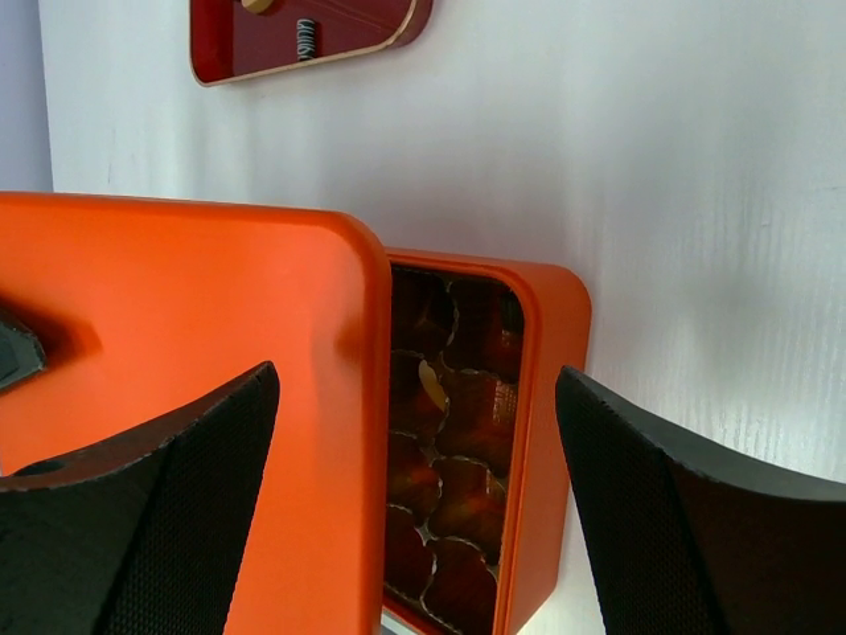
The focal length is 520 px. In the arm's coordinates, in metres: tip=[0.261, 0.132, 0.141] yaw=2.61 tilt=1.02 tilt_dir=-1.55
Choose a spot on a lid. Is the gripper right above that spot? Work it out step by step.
Lid: at (153, 300)
Spot straight below the gripper: (533, 355)
Offset right in the image: about -0.091 m
Offset up in the image: about 0.021 m
Image right, in the arm's axes = (cos(yaw), sin(yaw)) = (cos(2.61), sin(2.61)) = (-0.862, 0.507)
Image up, in the arm's axes = (-sin(yaw), cos(yaw)) = (-0.507, -0.862)
Move = offset right * image right + offset up * image up = -0.091 * (-0.862, 0.507) + 0.021 * (-0.507, -0.862) = (0.068, -0.064) m
New position = tip + move = (0.261, 0.132) + (0.068, -0.064) = (0.329, 0.068) m
Distance to move = sqrt(0.068^2 + (-0.064)^2) = 0.093 m
Lined up (within 0.02 m)? 0.093 >= 0.02, so no
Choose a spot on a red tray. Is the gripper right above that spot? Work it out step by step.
Red tray: at (235, 42)
Spot straight below the gripper: (533, 355)
Offset right in the image: about -0.280 m
Offset up in the image: about 0.214 m
Image right, in the arm's axes = (cos(yaw), sin(yaw)) = (cos(2.61), sin(2.61)) = (-0.862, 0.507)
Image up, in the arm's axes = (-sin(yaw), cos(yaw)) = (-0.507, -0.862)
Move = offset right * image right + offset up * image up = -0.280 * (-0.862, 0.507) + 0.214 * (-0.507, -0.862) = (0.133, -0.326) m
New position = tip + move = (0.261, 0.132) + (0.133, -0.326) = (0.394, -0.194) m
Distance to move = sqrt(0.133^2 + (-0.326)^2) = 0.352 m
Lined up (within 0.02 m)? 0.352 >= 0.02, so no
